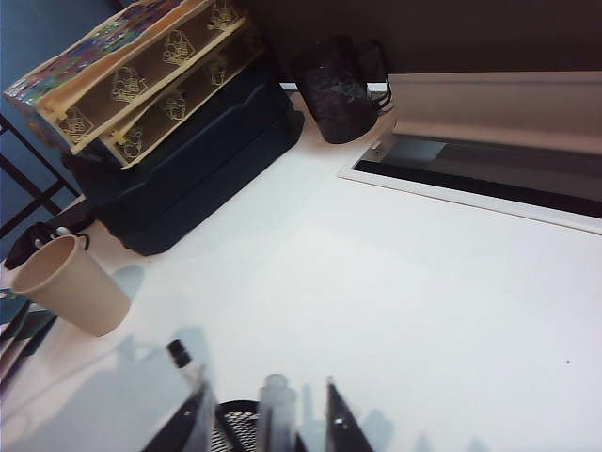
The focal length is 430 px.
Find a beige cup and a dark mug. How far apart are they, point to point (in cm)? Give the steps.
Beige cup: at (59, 278), depth ≈ 39.7 cm
Dark mug: at (329, 75), depth ≈ 47.0 cm
Difference across the image ≈ 33.1 cm
Depth difference = 47.0 - 39.7 = 7.3 cm
Distance = √(difference across the image² + depth difference²) = √(33.1² + 7.3²) = 33.9 cm
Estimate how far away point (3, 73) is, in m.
2.442
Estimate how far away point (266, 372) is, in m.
0.334
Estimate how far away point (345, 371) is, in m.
0.306
